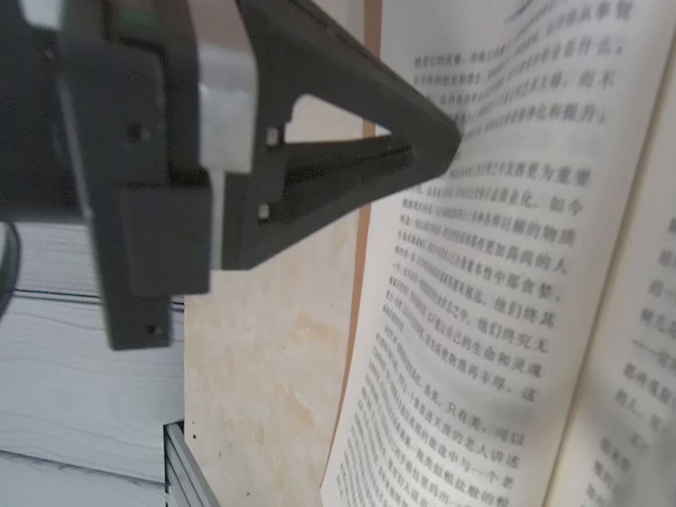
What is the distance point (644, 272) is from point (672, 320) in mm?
11

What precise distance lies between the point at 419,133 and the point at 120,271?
8.3 centimetres

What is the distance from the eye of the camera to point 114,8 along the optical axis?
0.089m

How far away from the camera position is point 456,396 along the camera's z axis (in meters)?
0.132

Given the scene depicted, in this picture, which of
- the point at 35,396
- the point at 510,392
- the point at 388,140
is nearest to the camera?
the point at 510,392

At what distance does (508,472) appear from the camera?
117 millimetres

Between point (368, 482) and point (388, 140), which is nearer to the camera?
point (388, 140)

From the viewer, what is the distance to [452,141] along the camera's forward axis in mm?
144

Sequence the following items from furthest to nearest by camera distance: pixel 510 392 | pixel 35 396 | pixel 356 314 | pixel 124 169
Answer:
pixel 35 396, pixel 356 314, pixel 510 392, pixel 124 169

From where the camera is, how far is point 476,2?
15.4cm

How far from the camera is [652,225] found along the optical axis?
0.306 feet

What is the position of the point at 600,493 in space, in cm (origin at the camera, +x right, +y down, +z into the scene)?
(6.3, 5.4, 9.9)

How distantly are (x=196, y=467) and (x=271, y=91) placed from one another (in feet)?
1.409

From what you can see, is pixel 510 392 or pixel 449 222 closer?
pixel 510 392

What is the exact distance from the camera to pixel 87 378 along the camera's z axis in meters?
0.500

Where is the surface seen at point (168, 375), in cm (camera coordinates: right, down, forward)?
(-17.5, 12.4, 52.7)

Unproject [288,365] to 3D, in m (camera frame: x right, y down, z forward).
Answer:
(-0.027, 0.062, 0.279)

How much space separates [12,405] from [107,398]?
7.4 cm

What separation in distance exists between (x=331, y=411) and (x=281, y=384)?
0.061 m

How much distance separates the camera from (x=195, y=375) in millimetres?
453

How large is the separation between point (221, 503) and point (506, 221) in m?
0.375

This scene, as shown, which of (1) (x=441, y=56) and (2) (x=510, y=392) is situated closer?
(2) (x=510, y=392)

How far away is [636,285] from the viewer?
0.096 m
